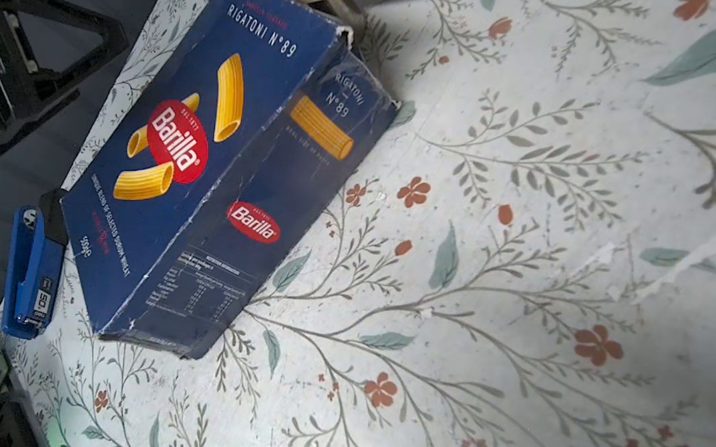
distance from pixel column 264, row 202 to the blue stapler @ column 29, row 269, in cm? 32.5 centimetres
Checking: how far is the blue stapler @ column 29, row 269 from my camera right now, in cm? 40.1 centimetres
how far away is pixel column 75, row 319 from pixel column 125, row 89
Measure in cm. 26.0 centimetres
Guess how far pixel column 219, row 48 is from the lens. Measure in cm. 27.9 centimetres
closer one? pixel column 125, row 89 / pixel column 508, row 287 Pixel column 508, row 287
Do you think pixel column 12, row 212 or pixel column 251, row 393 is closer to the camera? Pixel column 251, row 393
